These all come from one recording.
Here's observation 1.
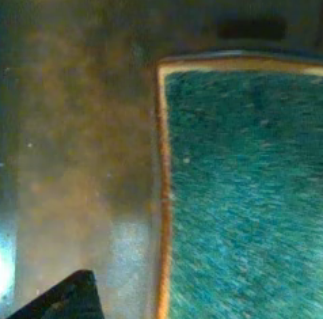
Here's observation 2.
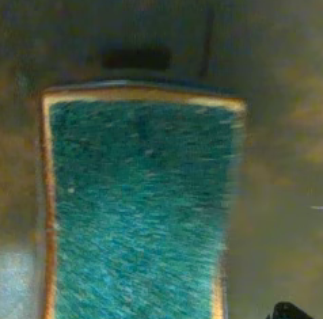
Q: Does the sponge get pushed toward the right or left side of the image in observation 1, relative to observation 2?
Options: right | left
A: right
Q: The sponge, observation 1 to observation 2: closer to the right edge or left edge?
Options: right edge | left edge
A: left edge
